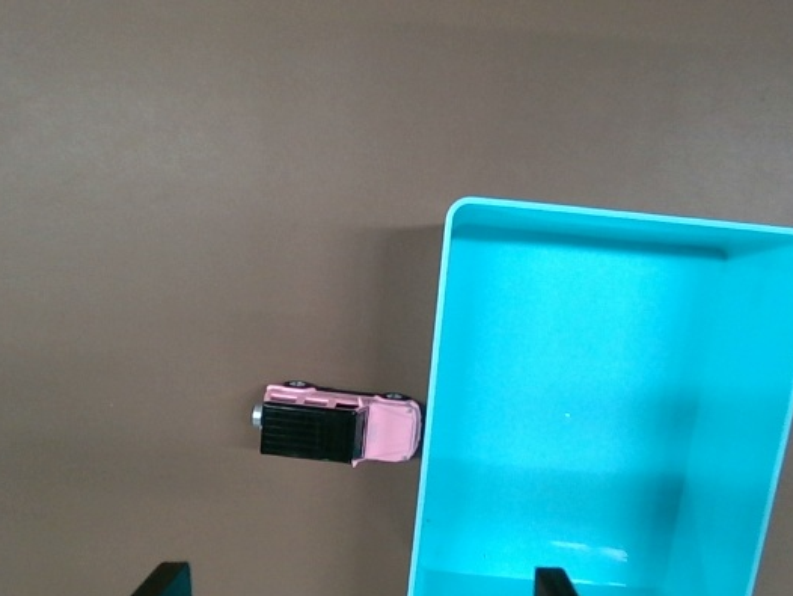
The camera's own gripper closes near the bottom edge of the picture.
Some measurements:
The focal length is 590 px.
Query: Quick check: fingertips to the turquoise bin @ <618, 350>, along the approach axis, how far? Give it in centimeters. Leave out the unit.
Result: 32.1
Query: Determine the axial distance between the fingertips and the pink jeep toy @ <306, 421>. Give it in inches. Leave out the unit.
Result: 11.4
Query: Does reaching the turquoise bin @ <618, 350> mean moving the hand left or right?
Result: right
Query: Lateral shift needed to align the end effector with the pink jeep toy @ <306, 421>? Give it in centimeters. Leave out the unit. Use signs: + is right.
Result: -6.3
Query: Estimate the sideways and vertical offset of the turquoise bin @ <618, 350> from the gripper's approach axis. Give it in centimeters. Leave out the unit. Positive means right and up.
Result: [18.9, 3.4]
